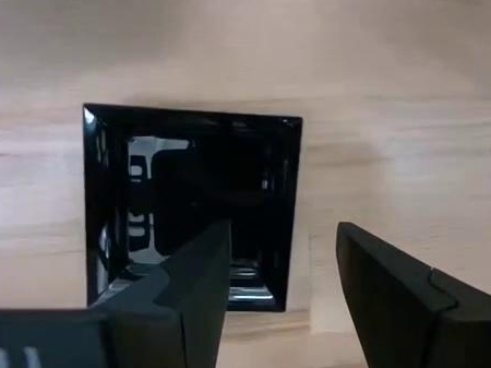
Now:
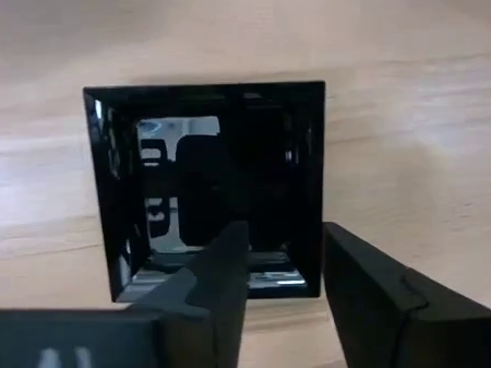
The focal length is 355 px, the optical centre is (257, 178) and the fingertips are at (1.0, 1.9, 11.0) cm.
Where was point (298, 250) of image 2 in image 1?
[268, 267]
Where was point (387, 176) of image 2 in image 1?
[355, 199]
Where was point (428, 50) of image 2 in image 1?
[396, 89]
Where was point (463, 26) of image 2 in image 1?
[429, 71]
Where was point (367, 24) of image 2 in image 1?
[344, 63]
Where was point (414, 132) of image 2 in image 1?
[380, 160]
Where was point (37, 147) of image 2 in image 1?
[33, 152]
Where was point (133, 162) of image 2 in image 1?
[121, 176]
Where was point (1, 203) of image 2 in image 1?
out of view
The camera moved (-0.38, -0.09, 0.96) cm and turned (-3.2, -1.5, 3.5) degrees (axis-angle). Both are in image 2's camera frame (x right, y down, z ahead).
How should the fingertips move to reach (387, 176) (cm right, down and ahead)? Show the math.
Same point in image 1: (355, 199)
Lens distortion: small
Corrected for the turn = (355, 199) rotated by (3.2, 1.5, -3.5) degrees = (365, 173)
Shift in x = 365 − 387 = -22 px
Pixels from centre = 365 − 257 = 108 px
Depth = (focal length × move right − pixels from centre × move ahead) / shift = (355 × (-0.38) − 108 × 0.96) / (-22) = (-134.9 − 103.68) / (-22) = -238.58 / (-22) = 10.8 cm
Right of the camera = (x − centre x) × depth / focal length = (387 − 257) × 10.8 / 355 = 4.0 cm
Down from the camera = (y − centre y) × depth / focal length = (176 − 178) × 10.8 / 355 = -0.1 cm
From the fingertips = (right, down, depth) − fingertips = (4.0, -0.1, 10.8) − (1.0, 1.9, 11.0) = (3.0, -2.0, -0.2) cm
Would closing now pinch that exact spot? no
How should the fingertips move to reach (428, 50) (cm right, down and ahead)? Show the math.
Same point in image 1: (396, 89)
Lens distortion: small
Corrected for the turn = (396, 89) rotated by (3.2, 1.5, -3.5) degrees = (403, 58)
Shift in x = 403 − 428 = -25 px
Pixels from centre = 403 − 257 = 146 px
Depth = (focal length × move right − pixels from centre × move ahead) / shift = (355 × (-0.38) − 146 × 0.96) / (-25) = (-134.9 − 140.16) / (-25) = -275.06 / (-25) = 11.0 cm
Right of the camera = (x − centre x) × depth / focal length = (428 − 257) × 11.0 / 355 = 5.3 cm
Down from the camera = (y − centre y) × depth / focal length = (50 − 178) × 11.0 / 355 = -4.0 cm
From the fingertips = (right, down, depth) − fingertips = (5.3, -4.0, 11.0) − (1.0, 1.9, 11.0) = (4.3, -5.9, 0.0) cm
Would closing now pinch that exact spot? no
